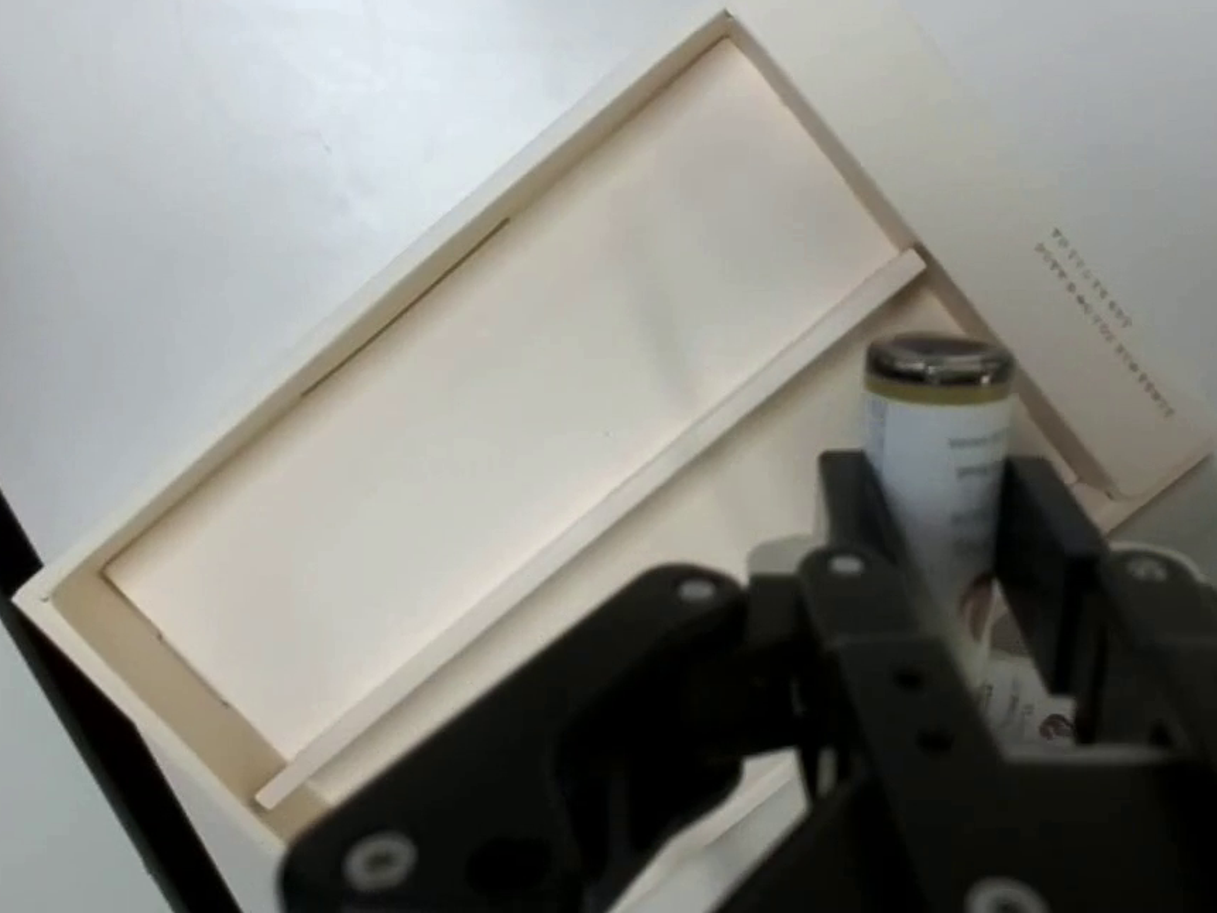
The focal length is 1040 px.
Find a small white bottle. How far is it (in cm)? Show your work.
Position in the image: (940, 428)
Endpoints: (879, 481), (1001, 481)
Size in pixels = 1001 − 879 = 122 px
Real size ≈ 1.9 cm
Depth = focal length × real size ÷ size in pixels = 1040 × 1.9 ÷ 122 = 16.2 cm
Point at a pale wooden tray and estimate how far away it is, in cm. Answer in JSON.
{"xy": [506, 419], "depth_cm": 30.4}
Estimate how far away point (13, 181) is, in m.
0.295
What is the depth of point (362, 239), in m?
0.301
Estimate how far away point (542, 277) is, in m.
0.299
